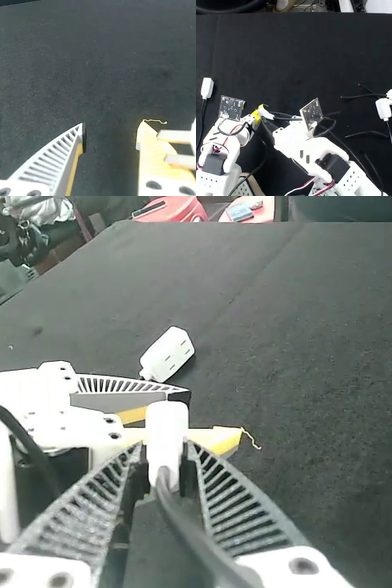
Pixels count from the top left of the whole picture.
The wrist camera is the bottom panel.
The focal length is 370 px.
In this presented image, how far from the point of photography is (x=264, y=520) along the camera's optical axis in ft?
0.292

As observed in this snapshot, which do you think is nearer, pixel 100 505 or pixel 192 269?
pixel 100 505

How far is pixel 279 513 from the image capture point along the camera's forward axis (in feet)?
0.299

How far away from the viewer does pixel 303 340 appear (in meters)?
0.310

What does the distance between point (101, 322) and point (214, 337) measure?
15.9cm

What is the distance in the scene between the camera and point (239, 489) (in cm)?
10.1

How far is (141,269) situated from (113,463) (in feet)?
1.390

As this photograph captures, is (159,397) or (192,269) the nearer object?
(159,397)

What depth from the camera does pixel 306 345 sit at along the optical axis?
30.5 centimetres

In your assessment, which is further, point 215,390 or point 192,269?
point 192,269

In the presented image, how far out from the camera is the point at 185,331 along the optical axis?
0.371m

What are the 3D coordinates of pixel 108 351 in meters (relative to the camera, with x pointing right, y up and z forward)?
(-0.094, 0.044, 0.395)

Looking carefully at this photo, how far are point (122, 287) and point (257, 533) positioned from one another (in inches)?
17.22

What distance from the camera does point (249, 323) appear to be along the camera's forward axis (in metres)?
0.346

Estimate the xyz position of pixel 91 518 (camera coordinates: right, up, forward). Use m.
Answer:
(-0.025, -0.030, 0.089)

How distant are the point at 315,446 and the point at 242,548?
175 millimetres

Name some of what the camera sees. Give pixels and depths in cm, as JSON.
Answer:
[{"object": "white outlet socket", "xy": [169, 354], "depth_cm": 33.5}, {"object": "white two-prong plug", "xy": [167, 422], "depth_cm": 12.3}]

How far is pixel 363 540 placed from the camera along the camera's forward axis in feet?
0.660
